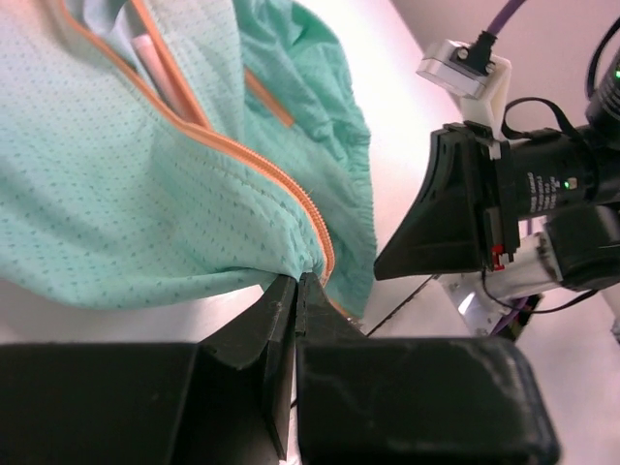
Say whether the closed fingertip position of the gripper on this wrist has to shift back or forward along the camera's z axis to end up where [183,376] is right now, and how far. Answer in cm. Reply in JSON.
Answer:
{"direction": "back", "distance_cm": 11.5}

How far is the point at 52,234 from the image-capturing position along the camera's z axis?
19.3 cm

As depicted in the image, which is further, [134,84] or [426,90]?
[426,90]

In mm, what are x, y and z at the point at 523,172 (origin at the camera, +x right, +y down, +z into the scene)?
(139, -43, 248)

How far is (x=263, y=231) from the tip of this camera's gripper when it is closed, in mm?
24

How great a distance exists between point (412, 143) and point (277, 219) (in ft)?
1.219

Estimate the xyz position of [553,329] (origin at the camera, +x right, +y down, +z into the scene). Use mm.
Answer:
(319, 122, 496)

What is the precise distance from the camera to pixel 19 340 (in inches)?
7.68

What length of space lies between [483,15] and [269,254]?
0.672 meters

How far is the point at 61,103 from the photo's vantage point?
0.738ft

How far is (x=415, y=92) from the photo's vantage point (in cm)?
53.3

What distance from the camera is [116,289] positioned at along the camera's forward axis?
0.584 feet

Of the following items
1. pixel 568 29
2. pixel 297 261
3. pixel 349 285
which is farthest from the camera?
pixel 568 29

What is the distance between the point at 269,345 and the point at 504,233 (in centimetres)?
22.5

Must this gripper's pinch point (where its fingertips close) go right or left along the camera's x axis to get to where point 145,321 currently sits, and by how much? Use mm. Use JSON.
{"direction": "left", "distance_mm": 97}

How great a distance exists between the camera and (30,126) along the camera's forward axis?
20.9 centimetres

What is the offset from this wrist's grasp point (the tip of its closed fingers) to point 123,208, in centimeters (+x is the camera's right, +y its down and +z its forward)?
(-10.2, -3.3, 6.5)

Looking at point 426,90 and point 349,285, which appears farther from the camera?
point 426,90

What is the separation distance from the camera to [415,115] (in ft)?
1.670

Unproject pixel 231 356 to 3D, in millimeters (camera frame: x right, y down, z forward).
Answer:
(-15, 22, 71)

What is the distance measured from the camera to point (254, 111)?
12.99 inches

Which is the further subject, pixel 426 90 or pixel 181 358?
pixel 426 90

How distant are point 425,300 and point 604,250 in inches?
6.49

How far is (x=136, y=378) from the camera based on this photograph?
33 mm

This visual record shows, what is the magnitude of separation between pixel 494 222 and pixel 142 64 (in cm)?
26.2

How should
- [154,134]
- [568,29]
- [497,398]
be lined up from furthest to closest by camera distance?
[568,29], [154,134], [497,398]

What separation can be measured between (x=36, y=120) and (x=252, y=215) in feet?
0.508
